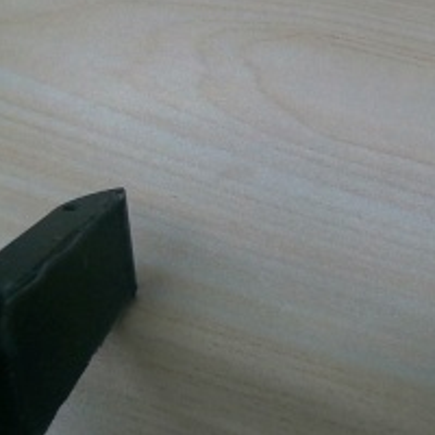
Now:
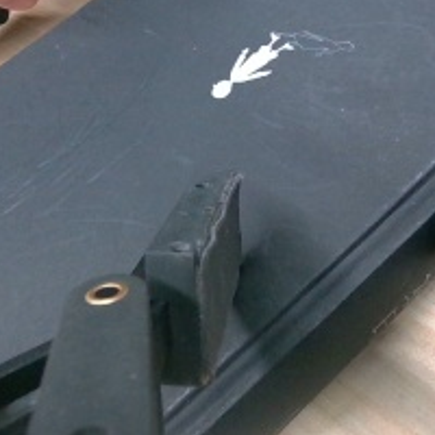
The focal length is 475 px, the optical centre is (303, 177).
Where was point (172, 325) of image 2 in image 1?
on the gripper
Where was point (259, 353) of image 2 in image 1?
moved
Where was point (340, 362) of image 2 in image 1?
out of view
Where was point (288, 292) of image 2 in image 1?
moved
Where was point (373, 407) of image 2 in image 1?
out of view
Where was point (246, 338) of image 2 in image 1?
moved
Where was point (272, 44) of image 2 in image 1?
out of view
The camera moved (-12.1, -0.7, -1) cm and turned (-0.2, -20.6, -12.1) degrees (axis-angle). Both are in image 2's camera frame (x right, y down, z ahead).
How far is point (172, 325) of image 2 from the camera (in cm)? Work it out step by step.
Same point in image 1: it moves with the camera, so can't triangulate
Estimated depth ≈ 7.0 cm
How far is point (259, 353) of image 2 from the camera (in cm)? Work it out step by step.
Same point in image 1: it moved, so can't triangulate
Estimated depth ≈ 9.0 cm
